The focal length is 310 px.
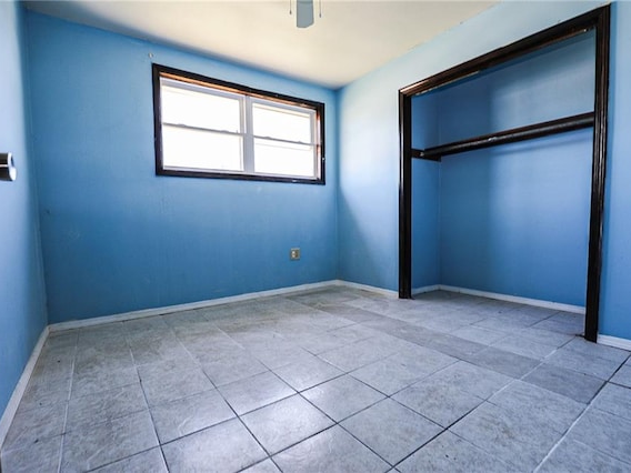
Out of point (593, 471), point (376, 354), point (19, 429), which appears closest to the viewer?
point (593, 471)

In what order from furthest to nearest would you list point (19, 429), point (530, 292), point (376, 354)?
point (530, 292) > point (376, 354) > point (19, 429)

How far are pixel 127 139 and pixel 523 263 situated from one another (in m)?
3.91

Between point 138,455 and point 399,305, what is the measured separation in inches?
94.0

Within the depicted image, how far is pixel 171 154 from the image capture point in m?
3.04

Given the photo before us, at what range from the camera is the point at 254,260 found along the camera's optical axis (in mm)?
3446

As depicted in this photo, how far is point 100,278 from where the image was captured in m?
2.66

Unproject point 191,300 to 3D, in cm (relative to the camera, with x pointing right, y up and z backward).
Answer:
(-121, -63, -308)

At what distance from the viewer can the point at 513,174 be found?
309 centimetres

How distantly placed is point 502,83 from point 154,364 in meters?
3.92

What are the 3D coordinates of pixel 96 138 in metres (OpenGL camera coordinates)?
(-1.83, 0.82, -2.64)

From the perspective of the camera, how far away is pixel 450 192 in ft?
11.9

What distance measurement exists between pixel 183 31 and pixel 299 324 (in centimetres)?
268

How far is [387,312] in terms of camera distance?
280 cm

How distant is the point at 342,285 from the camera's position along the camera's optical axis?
4.02 m

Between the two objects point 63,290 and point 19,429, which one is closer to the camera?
point 19,429

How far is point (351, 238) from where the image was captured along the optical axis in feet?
12.8

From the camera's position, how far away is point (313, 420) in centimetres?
129

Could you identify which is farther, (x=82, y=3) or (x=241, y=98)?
(x=241, y=98)

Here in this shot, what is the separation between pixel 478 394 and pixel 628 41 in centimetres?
227

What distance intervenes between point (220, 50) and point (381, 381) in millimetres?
3170

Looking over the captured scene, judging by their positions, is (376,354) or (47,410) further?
(376,354)

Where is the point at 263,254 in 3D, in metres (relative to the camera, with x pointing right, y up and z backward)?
(-0.58, -0.21, -3.50)
